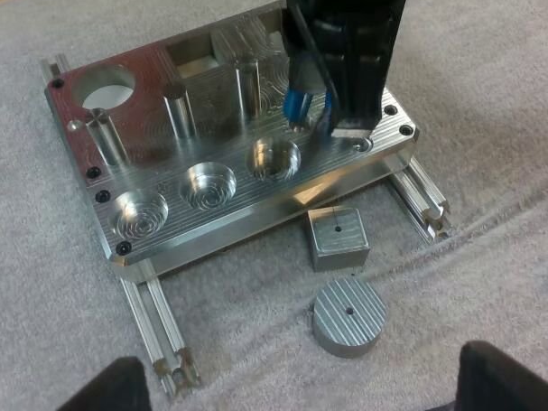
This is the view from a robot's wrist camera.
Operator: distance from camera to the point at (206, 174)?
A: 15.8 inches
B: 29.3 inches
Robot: A: 15.8 inches
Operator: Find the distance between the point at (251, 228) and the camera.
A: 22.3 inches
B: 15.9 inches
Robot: B: 15.9 inches
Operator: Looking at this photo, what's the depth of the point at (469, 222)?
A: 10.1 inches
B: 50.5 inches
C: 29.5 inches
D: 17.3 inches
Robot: D: 17.3 inches
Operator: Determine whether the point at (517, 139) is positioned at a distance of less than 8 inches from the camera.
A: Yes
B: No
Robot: B: No
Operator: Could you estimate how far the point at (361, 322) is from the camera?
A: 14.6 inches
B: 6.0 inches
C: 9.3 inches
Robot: A: 14.6 inches
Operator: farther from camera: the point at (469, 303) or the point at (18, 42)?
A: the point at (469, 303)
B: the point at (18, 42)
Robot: B: the point at (18, 42)
